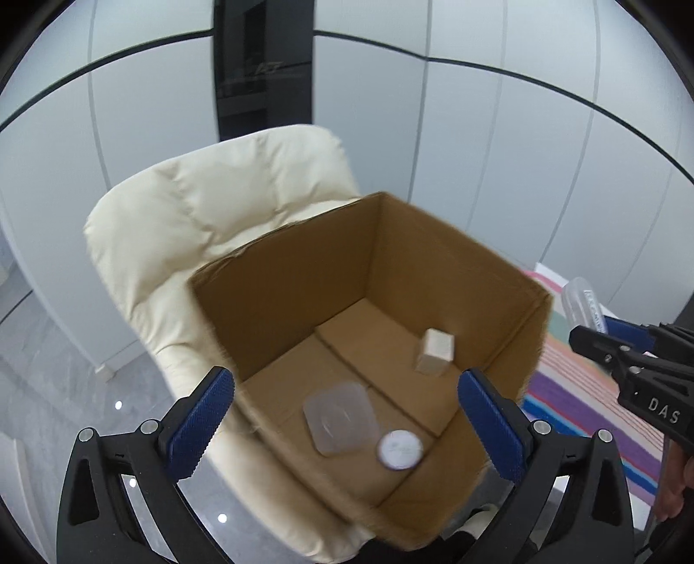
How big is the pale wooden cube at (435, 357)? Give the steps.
Physical size ≈ 6.8 cm
Endpoints: (431, 374), (442, 331)
Apparent size = √((442 - 431)² + (374 - 331)²) = 44 px
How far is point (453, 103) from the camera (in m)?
1.047
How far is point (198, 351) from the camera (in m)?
0.329
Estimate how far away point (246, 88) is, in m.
0.613
